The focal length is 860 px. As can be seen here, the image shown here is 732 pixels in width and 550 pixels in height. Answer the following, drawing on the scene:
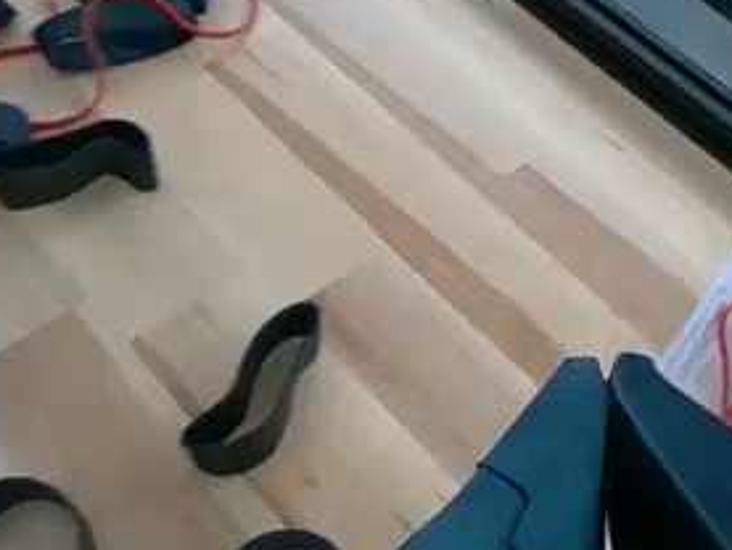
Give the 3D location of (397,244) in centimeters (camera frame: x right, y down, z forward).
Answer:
(1.3, -1.1, 31.6)

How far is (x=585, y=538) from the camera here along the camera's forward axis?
61mm

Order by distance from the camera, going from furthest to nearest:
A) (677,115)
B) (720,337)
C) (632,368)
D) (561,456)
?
(677,115), (720,337), (632,368), (561,456)

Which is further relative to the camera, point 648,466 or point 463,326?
point 463,326

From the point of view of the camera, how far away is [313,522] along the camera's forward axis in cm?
26.0

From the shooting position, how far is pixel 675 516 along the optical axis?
0.224 feet

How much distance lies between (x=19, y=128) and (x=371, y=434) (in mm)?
163

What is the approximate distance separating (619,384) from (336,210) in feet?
0.782

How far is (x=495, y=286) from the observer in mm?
308

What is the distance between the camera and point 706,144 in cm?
35.0

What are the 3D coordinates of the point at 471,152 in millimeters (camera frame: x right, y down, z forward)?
(43, -49, 342)

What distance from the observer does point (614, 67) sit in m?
0.370

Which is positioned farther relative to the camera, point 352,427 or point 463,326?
point 463,326

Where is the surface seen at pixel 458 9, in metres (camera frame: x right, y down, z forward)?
(0.043, -0.122, 0.390)

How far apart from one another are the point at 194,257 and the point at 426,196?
87 millimetres

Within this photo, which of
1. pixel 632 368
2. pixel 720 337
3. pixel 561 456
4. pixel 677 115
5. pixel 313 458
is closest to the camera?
pixel 561 456

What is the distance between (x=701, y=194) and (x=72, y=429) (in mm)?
245

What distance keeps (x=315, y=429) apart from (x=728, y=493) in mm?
216

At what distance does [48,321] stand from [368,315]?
99 millimetres

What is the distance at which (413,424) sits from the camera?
277 millimetres

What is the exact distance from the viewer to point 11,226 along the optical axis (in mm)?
311

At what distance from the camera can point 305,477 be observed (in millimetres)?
267
